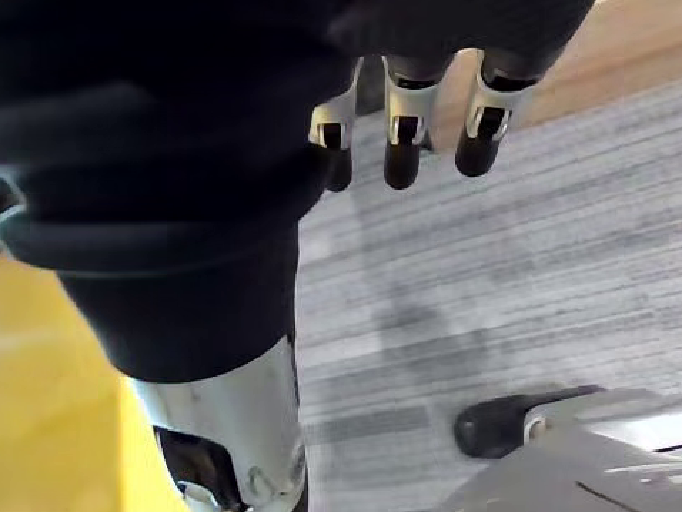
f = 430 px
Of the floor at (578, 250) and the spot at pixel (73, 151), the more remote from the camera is the floor at (578, 250).
